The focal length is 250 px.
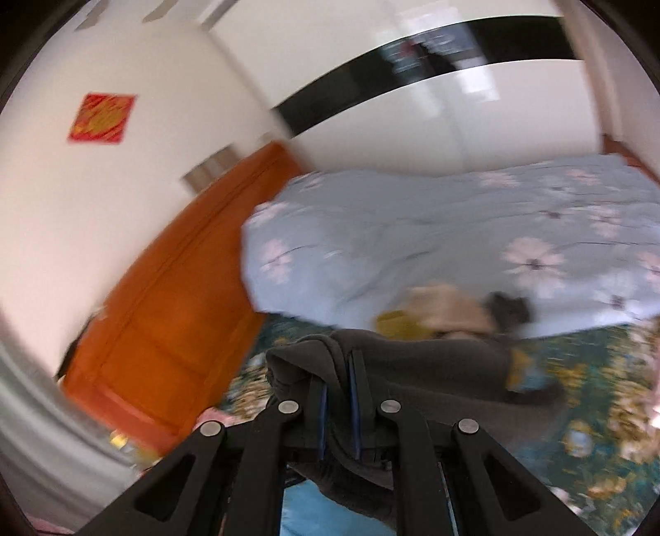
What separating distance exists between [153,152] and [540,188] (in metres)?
1.866

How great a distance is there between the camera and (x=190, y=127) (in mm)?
1084

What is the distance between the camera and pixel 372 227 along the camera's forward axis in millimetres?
893

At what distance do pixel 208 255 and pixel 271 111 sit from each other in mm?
1251

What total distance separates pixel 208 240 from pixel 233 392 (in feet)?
2.249

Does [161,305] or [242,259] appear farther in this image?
[242,259]

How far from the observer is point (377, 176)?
1.180 meters

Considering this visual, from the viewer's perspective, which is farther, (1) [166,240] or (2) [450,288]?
(1) [166,240]

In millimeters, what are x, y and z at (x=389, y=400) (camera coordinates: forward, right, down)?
(83, 20, 40)

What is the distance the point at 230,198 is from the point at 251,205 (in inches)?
4.85

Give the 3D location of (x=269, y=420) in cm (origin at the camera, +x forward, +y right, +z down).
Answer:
(7.3, -2.0, 4.2)

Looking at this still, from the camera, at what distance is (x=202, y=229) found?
3.332ft

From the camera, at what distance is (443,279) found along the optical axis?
71.8 centimetres

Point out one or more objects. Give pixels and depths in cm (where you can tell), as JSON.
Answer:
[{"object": "dark garment", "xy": [433, 366]}, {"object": "pale blue flowered quilt", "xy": [453, 230], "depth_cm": 84.2}]

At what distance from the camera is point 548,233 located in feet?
1.965

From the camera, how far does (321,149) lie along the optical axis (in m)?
1.653

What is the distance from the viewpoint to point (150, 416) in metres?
0.789
